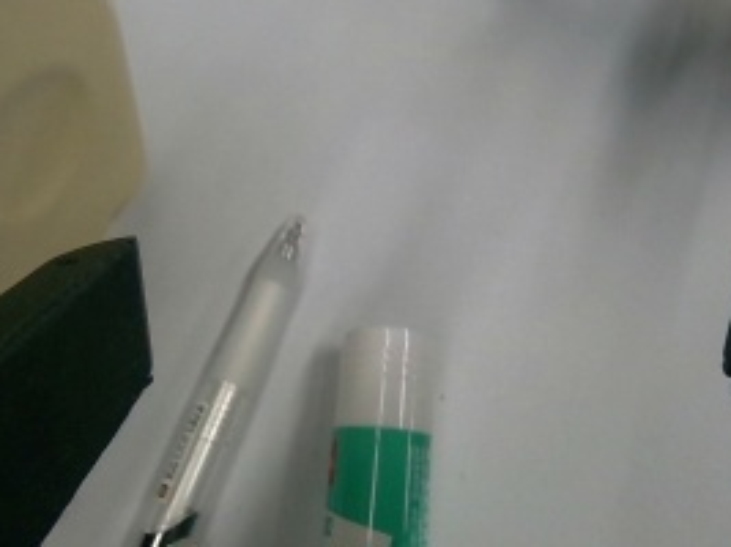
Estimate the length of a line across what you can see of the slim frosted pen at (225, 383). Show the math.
True size ~ 1.5 cm
Edge pixels: (203, 374), (254, 396)
Size in pixels = sqrt((254 - 203)**2 + (396 - 374)**2) = 56 px
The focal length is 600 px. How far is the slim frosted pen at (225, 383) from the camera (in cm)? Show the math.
Distance = focal length * true size / size in pixels = 600 * 1.5 / 56 = 16.1 cm
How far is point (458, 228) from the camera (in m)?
0.204
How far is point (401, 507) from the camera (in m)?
0.137
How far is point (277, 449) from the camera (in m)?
0.160
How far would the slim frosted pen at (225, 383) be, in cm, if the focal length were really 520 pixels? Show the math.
Distance = focal length * true size / size in pixels = 520 * 1.5 / 56 = 13.9 cm
